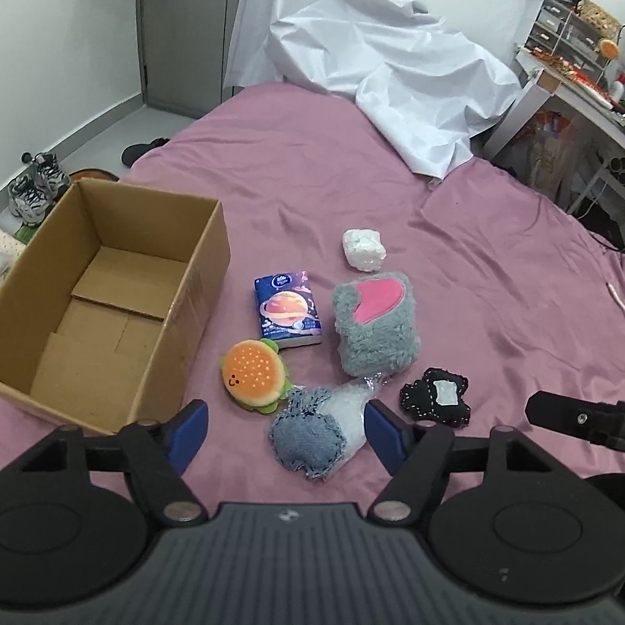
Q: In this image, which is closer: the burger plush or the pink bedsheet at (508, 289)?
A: the burger plush
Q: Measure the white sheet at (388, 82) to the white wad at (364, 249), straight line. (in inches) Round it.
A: approximately 19in
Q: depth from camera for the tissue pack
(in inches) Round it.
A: approximately 12in
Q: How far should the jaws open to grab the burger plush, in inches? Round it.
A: approximately 2in
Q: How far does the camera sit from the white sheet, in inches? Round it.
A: approximately 23in
